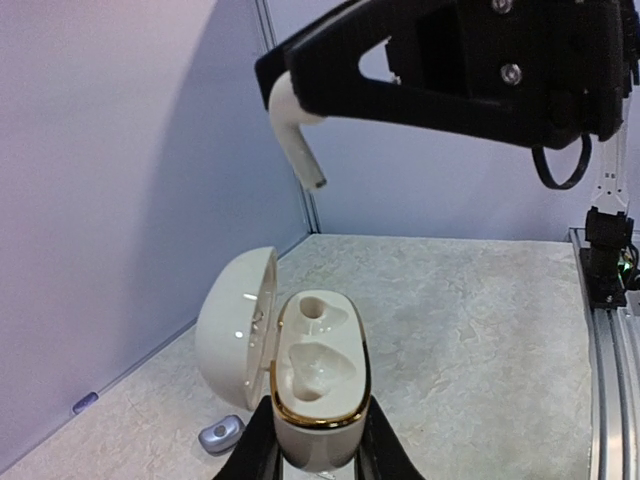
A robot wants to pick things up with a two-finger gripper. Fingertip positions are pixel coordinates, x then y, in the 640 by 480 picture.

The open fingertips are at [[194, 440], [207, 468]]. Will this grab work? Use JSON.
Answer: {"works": false, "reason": "slips"}

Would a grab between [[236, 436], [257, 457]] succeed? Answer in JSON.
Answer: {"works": false, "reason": "finger_hits_object"}

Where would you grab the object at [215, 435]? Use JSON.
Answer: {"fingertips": [[198, 453], [253, 424]]}

